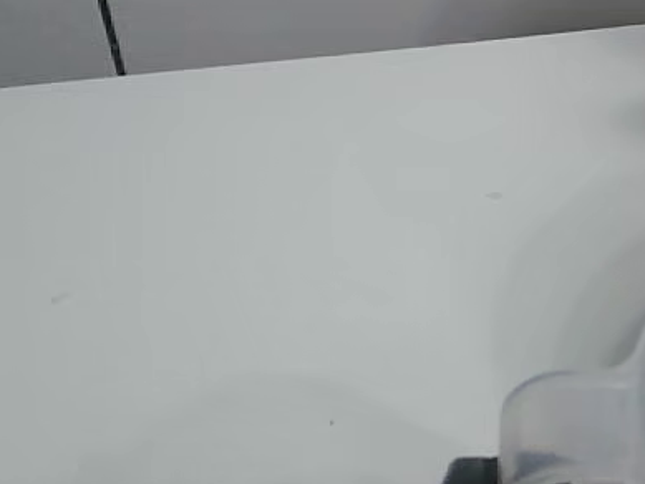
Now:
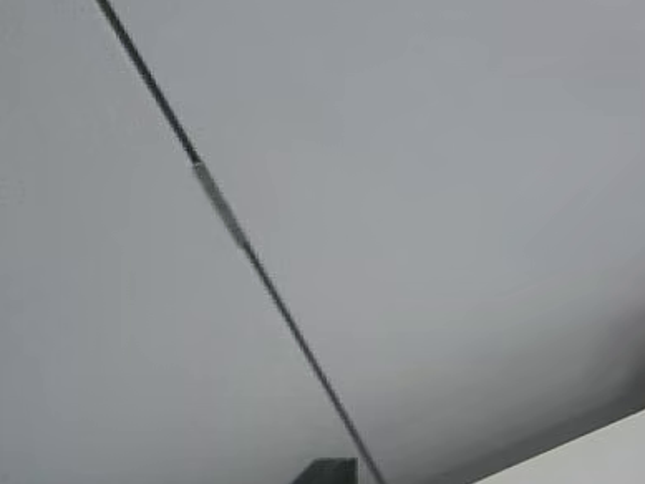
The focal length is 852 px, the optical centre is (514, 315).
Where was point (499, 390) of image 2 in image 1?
[290, 0]
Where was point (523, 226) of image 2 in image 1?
out of view
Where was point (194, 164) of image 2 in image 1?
out of view
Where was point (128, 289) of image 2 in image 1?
out of view
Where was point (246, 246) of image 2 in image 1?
out of view
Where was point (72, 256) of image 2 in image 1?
out of view
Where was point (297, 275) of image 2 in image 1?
out of view
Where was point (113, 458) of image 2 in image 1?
out of view
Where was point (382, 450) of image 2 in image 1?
[119, 31]
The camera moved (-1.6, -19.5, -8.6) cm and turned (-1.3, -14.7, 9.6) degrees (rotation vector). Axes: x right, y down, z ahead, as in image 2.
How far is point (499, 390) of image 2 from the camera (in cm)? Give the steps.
Same point in image 1: (290, 0)
Lens distortion: small
Without the rotation = (290, 0) rotated by (1.3, 14.7, -9.6) degrees = (463, 14)
Shift in y = 14 - 390 = -376 px
Pixels from centre = 14 - 315 = -301 px
Depth = (focal length × move down - pixels from centre × move ahead) / shift = (852 × (-19.5) - (-301) × (-8.6)) / (-376) = (-16614 - 2588.6) / (-376) = -19202.6 / (-376) = 51.1 cm
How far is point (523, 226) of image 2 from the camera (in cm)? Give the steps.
Same point in image 1: out of view, so can't triangulate
Estimated depth ≈ 43.1 cm
